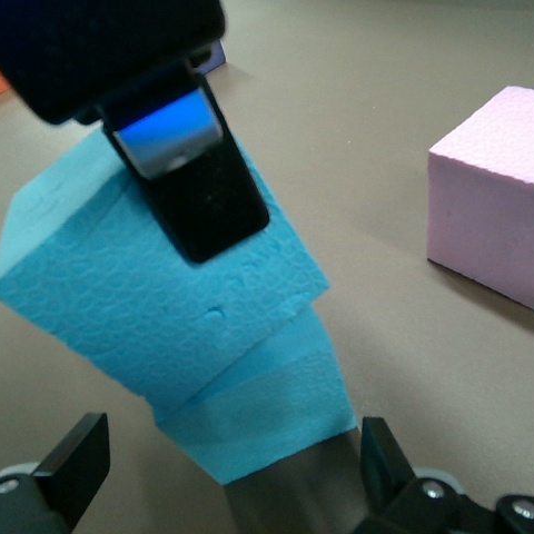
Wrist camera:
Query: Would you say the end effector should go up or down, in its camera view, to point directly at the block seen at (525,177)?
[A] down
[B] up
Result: [B]
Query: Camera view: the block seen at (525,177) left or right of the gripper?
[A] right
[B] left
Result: [A]
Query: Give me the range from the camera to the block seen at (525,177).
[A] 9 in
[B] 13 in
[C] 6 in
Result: [C]
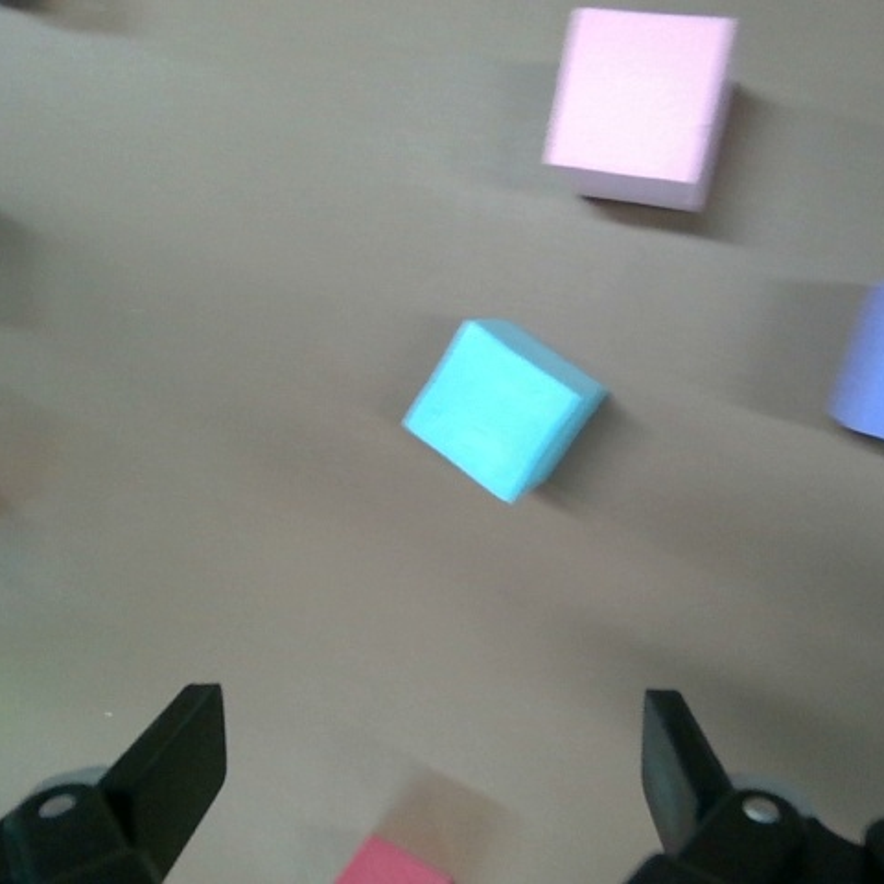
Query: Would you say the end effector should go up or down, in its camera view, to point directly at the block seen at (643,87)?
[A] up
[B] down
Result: [A]
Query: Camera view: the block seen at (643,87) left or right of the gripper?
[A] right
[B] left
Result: [A]
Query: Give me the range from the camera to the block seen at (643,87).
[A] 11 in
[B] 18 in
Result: [A]
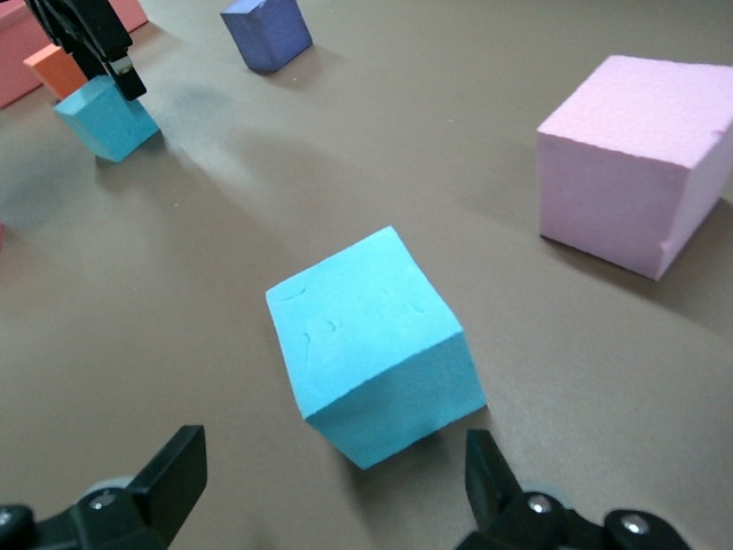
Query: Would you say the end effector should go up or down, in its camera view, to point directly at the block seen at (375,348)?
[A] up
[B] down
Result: [A]
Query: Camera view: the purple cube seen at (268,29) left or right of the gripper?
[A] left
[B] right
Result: [A]
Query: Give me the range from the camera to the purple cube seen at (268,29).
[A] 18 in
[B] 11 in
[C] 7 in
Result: [A]
